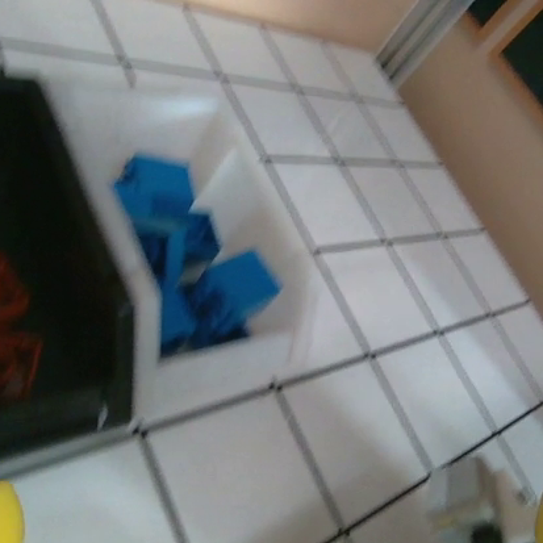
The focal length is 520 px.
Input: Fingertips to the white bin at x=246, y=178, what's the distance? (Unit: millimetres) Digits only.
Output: 266
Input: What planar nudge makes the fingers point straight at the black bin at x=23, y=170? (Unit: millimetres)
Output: left 136 / up 20
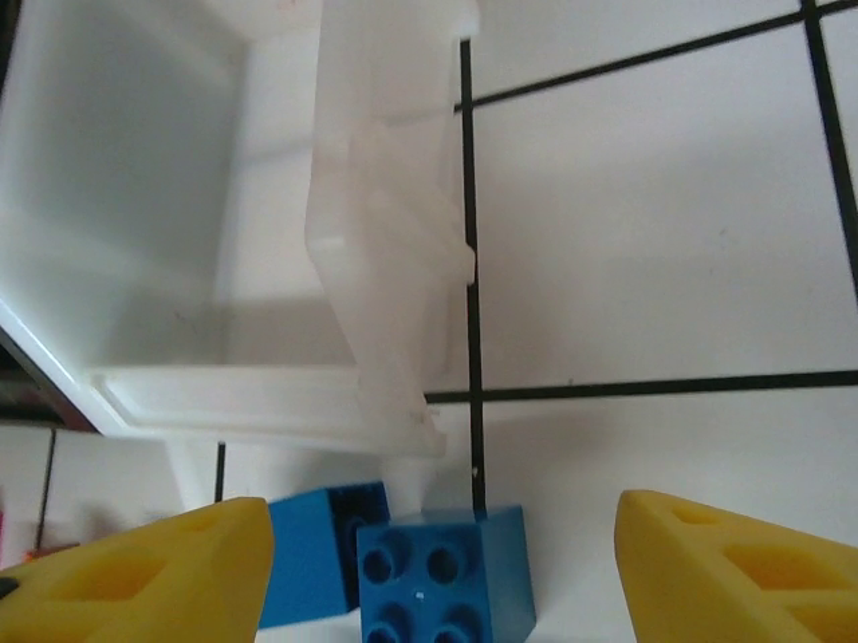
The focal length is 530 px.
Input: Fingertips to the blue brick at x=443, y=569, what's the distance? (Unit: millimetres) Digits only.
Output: 32
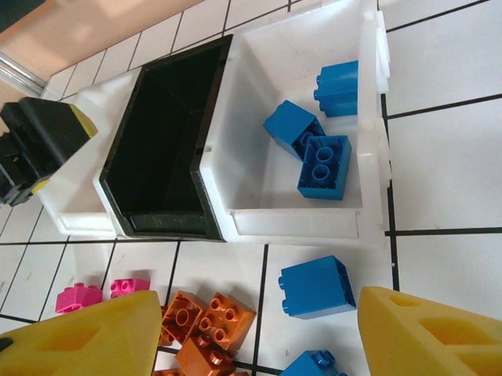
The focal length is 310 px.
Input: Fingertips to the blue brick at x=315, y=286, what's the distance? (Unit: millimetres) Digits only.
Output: 117
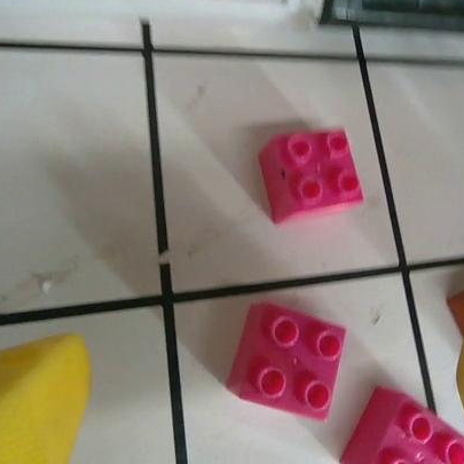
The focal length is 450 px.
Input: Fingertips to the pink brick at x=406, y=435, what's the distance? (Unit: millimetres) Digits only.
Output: 91
